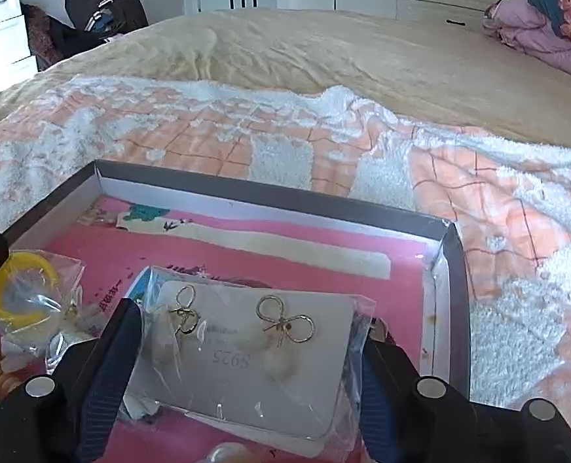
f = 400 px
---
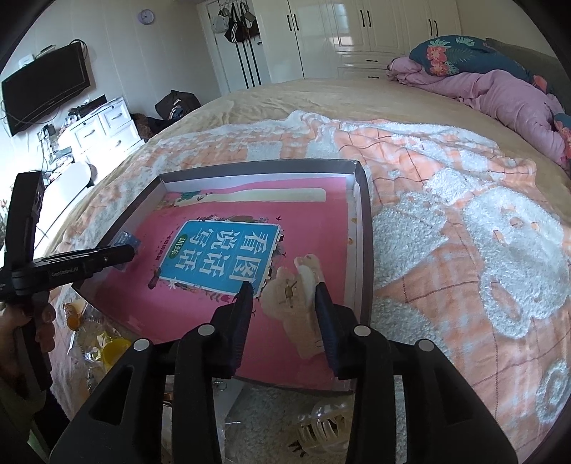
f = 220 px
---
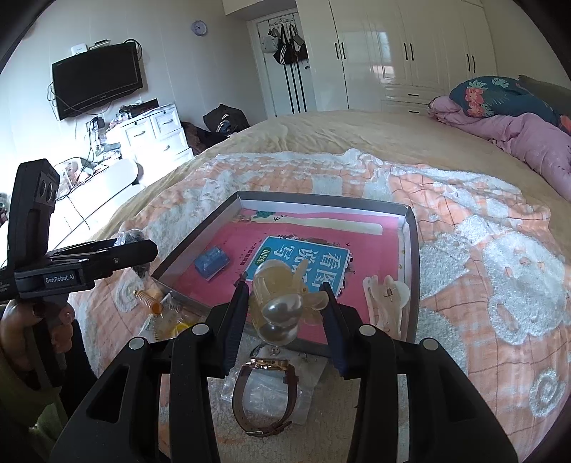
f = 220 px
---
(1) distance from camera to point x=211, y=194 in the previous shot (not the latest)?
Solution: about 0.294 m
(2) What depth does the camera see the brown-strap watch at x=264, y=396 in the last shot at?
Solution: about 0.153 m
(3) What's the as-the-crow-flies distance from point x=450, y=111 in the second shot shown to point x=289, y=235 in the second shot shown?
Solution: about 0.797 m
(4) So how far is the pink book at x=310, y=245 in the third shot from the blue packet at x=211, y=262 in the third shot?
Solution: about 0.135 m
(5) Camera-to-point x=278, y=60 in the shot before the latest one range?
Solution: about 1.915 m
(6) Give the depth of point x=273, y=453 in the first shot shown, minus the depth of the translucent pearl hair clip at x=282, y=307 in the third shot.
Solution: 0.087 m
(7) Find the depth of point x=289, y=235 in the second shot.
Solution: about 0.213 m
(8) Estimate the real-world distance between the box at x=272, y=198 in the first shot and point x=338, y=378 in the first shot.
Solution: about 0.214 m
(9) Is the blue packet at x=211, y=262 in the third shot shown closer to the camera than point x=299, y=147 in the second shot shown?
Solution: yes
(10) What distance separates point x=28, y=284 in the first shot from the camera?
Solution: about 0.156 m
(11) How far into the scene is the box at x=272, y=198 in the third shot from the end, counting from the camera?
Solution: about 0.303 m
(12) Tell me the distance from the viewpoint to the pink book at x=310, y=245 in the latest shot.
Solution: about 0.298 m
